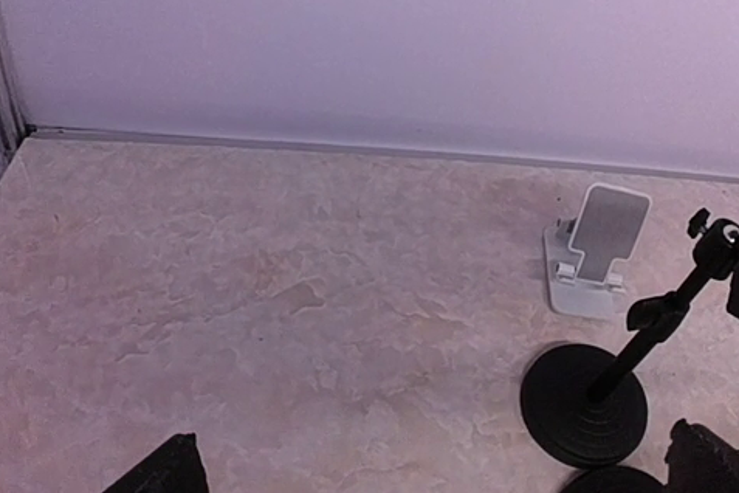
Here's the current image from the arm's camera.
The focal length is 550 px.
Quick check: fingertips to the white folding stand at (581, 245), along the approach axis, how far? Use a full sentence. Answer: To be level with the white folding stand, the gripper must still advance 34.7cm.
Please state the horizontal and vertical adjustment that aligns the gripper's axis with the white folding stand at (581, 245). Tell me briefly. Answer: Go 13.6cm to the right and 16.3cm down.
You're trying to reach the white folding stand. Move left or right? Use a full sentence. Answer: Horizontally, the white folding stand is offset from the gripper to the right.
